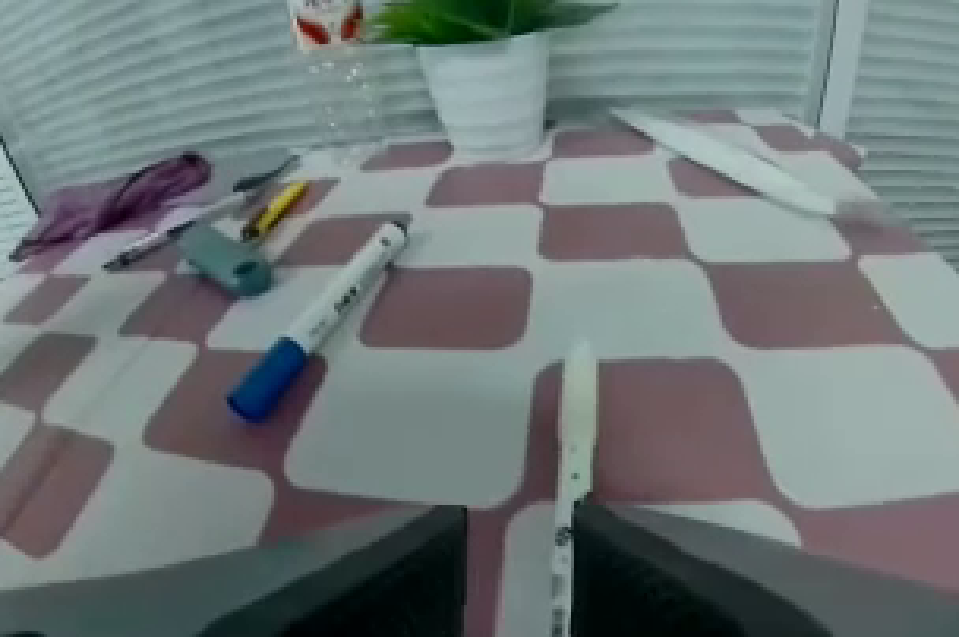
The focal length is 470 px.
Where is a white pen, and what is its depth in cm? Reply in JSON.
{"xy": [575, 420], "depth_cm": 16.3}
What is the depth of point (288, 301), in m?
0.257
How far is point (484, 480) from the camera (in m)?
0.157
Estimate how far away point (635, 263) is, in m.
0.251
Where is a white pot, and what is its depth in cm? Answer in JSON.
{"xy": [484, 93], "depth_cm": 34.2}
